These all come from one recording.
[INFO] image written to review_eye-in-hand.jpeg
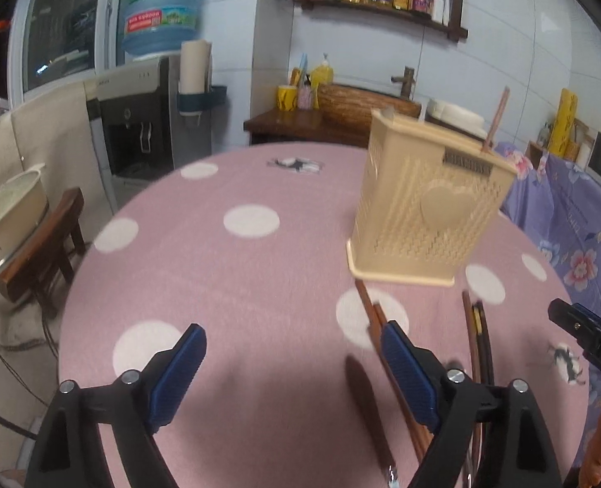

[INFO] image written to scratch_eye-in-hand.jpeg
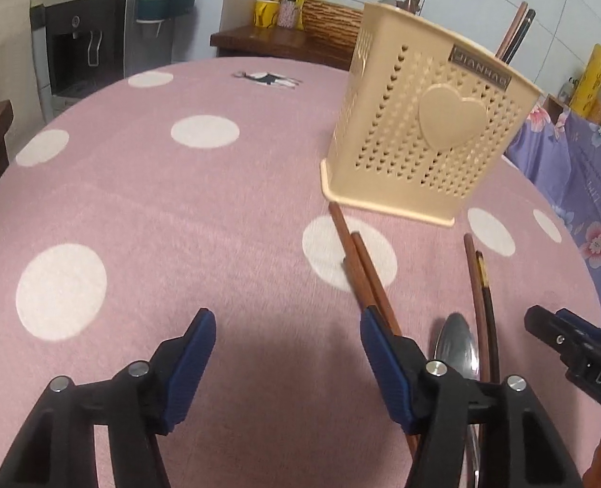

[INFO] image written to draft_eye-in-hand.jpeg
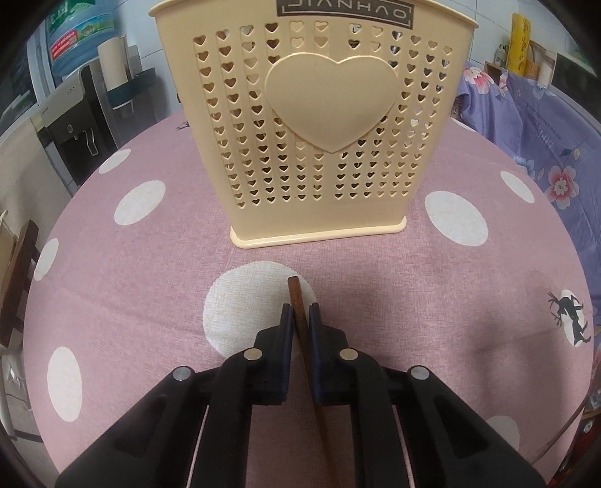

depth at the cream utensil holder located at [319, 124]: 8.9 centimetres
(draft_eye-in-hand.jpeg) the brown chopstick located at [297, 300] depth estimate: 13.0 centimetres
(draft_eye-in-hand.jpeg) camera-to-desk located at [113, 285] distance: 14.1 centimetres
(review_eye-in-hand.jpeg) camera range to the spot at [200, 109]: 62.9 centimetres
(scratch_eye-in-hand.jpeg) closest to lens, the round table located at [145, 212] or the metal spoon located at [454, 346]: the metal spoon
